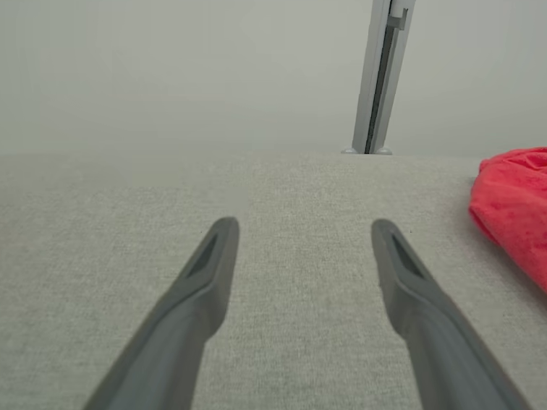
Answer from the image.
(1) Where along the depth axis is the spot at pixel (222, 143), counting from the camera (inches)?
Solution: 28.0 in
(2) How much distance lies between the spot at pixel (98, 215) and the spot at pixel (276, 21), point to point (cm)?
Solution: 45.3 cm
